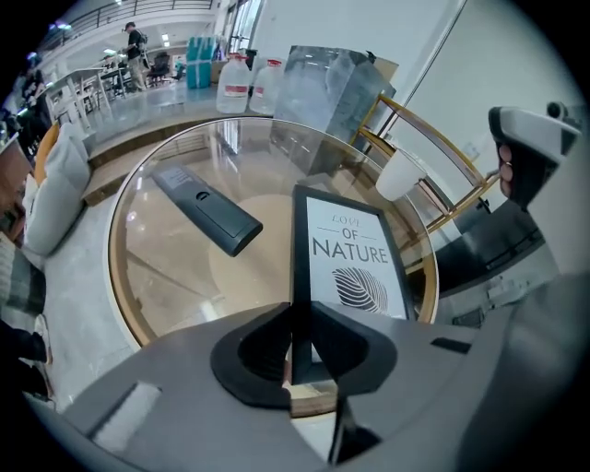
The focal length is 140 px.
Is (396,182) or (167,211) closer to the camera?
(167,211)

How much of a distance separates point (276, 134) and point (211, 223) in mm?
398

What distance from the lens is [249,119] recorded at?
1.019ft

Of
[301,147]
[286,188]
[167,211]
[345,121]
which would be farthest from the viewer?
[345,121]

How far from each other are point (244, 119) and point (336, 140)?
0.290 metres

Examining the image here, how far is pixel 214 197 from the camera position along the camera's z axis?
0.126 m

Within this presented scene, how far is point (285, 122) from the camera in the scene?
362 millimetres

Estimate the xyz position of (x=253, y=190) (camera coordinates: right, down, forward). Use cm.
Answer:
(-14.7, -14.9, 46.0)

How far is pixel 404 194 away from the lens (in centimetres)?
24.6

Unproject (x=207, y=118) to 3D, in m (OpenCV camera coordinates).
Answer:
(-0.714, -0.927, 0.817)

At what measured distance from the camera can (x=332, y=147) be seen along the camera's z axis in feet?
1.376

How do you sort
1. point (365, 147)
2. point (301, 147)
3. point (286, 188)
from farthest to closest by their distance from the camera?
1. point (365, 147)
2. point (286, 188)
3. point (301, 147)

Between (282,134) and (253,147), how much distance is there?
0.339ft

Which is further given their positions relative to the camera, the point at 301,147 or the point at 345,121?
the point at 345,121

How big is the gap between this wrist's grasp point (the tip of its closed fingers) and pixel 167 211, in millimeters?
265

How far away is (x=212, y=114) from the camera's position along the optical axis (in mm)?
865

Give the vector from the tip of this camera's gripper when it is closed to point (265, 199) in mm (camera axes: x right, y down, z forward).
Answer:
(-119, -176, 381)

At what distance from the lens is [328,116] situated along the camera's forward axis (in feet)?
1.835

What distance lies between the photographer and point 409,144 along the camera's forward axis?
836 mm

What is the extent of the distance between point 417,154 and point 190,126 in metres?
1.824

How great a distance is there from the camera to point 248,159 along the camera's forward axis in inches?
14.89

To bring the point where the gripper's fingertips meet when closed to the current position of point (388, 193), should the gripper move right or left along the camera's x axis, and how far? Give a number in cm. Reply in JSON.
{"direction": "right", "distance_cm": 18.8}

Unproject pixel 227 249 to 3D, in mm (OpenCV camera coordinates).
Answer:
(-60, 14, 114)

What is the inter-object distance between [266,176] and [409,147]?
1.217 meters

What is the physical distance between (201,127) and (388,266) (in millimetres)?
432

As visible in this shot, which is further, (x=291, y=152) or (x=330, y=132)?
(x=330, y=132)
